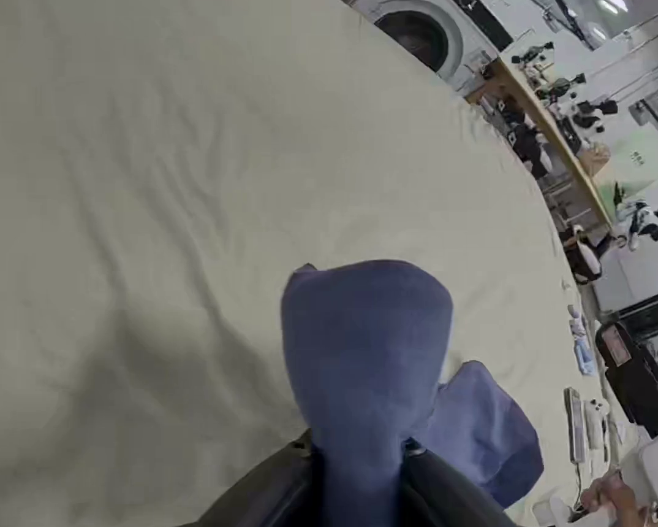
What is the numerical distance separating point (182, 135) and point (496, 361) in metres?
0.48

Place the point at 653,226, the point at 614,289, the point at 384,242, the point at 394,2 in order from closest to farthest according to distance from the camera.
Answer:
the point at 384,242, the point at 394,2, the point at 653,226, the point at 614,289

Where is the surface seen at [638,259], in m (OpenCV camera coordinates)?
(4.313, -0.083, 3.601)

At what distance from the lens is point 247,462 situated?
0.678 feet

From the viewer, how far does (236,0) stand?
1.402 ft

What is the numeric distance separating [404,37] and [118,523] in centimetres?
158.7

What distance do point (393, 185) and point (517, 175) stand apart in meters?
0.76

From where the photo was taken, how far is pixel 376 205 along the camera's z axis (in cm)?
40.9

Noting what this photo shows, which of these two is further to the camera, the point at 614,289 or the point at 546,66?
the point at 546,66

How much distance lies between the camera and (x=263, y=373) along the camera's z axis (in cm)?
24.1

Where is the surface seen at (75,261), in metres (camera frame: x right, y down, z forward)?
(-0.164, -0.003, 0.188)

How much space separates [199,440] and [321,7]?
799mm

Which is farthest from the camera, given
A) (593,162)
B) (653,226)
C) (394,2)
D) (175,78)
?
(653,226)

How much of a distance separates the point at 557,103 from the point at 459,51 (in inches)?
177.08

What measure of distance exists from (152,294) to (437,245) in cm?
36.6

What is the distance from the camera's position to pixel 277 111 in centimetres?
36.8

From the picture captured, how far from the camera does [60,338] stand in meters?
0.17

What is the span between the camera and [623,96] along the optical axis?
14.637 ft

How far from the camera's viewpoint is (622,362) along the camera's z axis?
24.4cm

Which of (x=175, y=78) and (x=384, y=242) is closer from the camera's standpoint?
(x=175, y=78)

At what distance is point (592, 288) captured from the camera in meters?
4.07

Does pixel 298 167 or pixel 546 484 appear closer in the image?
pixel 298 167

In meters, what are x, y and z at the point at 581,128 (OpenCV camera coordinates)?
(3.070, -1.697, 3.350)
